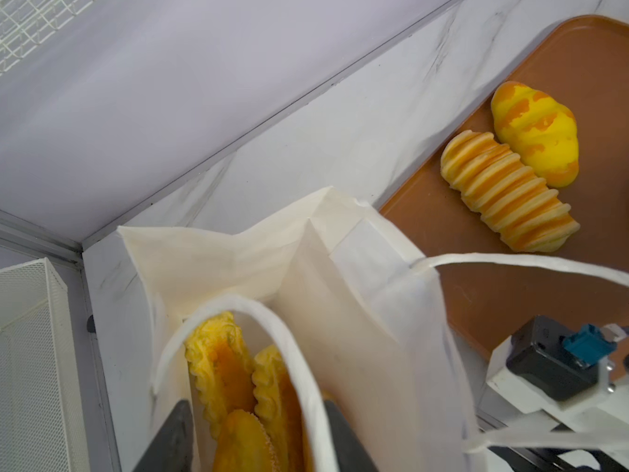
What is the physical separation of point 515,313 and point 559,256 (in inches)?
2.82

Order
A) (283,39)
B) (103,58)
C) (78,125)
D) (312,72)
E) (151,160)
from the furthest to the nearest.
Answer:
(312,72)
(151,160)
(283,39)
(78,125)
(103,58)

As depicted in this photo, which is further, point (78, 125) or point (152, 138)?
point (152, 138)

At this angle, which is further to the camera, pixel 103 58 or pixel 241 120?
pixel 241 120

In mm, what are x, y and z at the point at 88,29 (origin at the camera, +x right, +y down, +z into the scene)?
(-235, -202, 294)

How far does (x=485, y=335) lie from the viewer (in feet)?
1.183

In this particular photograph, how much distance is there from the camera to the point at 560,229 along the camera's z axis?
349mm

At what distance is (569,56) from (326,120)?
0.291 meters

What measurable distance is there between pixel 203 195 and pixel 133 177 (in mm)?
117

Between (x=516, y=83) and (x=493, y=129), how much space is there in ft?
0.162

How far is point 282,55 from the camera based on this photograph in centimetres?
44.1

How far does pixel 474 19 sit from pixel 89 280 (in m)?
0.683

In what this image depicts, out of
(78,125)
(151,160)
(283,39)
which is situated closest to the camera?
(78,125)

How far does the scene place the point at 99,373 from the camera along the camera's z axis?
1.356 feet

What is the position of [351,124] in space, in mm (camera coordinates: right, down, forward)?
(48, -149, 470)

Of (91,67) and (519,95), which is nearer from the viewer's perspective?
(91,67)

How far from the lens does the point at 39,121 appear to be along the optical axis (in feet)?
1.077

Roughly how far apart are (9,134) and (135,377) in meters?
0.331

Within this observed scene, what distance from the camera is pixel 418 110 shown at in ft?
1.507

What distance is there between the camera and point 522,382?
208mm

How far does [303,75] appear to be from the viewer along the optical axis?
0.486 meters

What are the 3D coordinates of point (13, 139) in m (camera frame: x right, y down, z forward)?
(-0.367, -0.111, 0.327)

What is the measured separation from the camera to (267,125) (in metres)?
0.499
